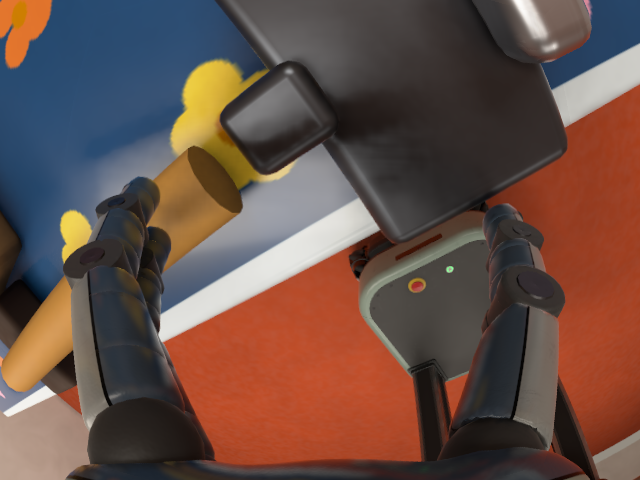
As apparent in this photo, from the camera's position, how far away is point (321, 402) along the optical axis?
160.2cm

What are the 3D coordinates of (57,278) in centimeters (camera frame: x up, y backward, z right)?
(-3.7, -25.0, -25.5)

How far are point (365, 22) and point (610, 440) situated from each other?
156.84 inches

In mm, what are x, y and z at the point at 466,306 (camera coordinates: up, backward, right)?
(-191, -877, 421)

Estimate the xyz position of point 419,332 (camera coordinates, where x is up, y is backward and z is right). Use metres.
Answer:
(-0.278, -0.940, 0.299)

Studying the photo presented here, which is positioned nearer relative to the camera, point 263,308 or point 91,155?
point 91,155

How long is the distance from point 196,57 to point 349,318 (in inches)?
47.73

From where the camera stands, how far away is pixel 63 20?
0.448ft

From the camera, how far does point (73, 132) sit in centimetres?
17.7

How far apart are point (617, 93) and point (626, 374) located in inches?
97.20

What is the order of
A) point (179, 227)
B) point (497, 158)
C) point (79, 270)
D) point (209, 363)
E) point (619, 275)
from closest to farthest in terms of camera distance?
1. point (79, 270)
2. point (497, 158)
3. point (179, 227)
4. point (619, 275)
5. point (209, 363)

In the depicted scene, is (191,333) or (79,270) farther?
(191,333)

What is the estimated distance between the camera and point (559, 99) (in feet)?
0.463

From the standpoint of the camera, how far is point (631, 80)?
124 millimetres

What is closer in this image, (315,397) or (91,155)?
(91,155)

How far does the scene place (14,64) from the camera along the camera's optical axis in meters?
0.150

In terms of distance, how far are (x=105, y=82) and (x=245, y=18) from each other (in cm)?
12.9

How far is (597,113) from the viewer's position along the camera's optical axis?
774 millimetres

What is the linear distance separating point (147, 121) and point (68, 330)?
0.494ft

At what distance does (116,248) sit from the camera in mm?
72

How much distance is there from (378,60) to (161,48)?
0.130 m

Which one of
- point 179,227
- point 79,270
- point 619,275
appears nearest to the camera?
point 79,270

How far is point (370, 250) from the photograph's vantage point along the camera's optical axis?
99.4 centimetres
